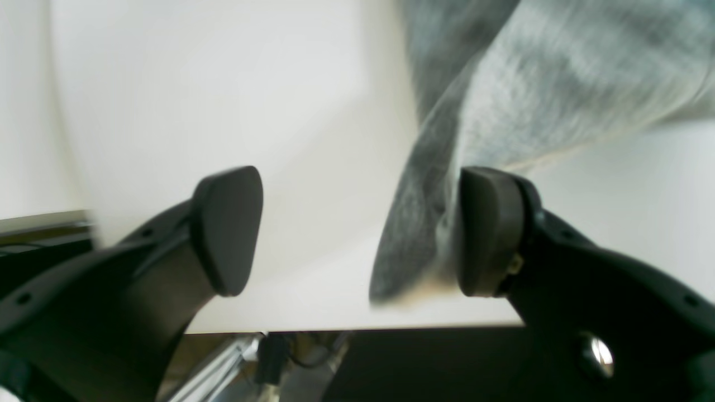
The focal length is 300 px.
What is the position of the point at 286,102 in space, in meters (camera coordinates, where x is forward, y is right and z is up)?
(0.222, -0.056, 0.075)

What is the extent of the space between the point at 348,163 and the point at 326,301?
0.349 feet

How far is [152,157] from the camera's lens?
270 mm

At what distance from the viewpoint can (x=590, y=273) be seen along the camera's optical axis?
0.199ft

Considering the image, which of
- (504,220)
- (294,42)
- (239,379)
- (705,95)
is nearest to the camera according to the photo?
(504,220)

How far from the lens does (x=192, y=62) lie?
9.60 inches

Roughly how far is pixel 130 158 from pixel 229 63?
5.35 inches

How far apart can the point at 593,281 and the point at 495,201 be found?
25 mm

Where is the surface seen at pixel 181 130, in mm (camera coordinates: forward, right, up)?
(256, -154, 62)

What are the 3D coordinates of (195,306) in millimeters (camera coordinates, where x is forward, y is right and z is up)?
(79, -44, -27)

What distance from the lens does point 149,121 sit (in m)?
0.266

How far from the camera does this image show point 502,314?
0.193 metres

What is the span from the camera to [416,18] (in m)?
0.183

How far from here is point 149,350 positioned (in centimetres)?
6.5

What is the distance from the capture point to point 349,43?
20.3 cm

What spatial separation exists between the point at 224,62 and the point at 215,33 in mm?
23

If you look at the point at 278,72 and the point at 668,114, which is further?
the point at 278,72

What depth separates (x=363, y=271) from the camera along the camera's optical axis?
0.219m

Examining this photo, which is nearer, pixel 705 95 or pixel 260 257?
pixel 705 95

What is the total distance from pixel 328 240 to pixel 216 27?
0.611ft

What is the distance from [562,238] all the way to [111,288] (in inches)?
3.70

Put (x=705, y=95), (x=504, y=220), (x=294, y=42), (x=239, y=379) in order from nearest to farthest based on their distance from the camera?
(x=504, y=220) → (x=705, y=95) → (x=294, y=42) → (x=239, y=379)
